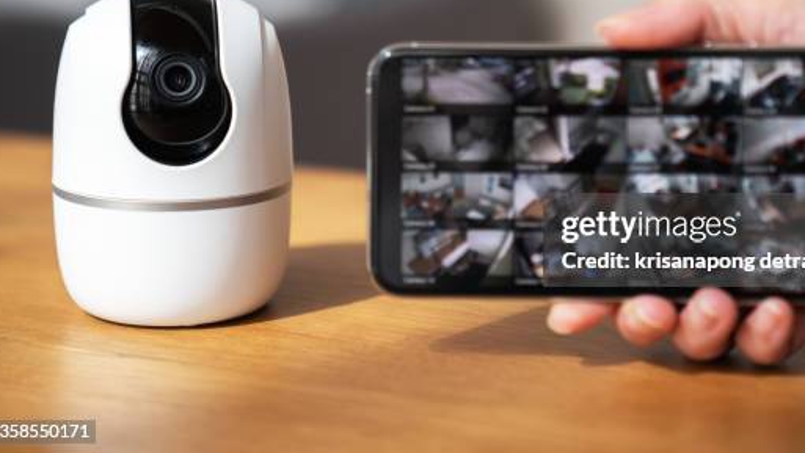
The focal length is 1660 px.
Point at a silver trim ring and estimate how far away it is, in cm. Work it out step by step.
Pixel: (170, 204)
Endpoints: (60, 198), (289, 188)
Span in pixels = √((289 - 60)² + (198 - 188)²) = 229 px
Physical span ≈ 7.4 cm
Depth = focal length × physical span / span in pixels = 1660 × 7.4 / 229 = 53.6 cm
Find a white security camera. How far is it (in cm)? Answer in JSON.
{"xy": [170, 160], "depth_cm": 53.0}
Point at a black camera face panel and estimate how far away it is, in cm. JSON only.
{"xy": [174, 79], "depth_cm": 53.1}
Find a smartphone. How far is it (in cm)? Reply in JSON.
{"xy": [608, 141], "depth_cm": 50.4}
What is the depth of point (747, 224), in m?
0.51
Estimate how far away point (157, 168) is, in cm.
52.5
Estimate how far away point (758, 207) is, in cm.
50.9
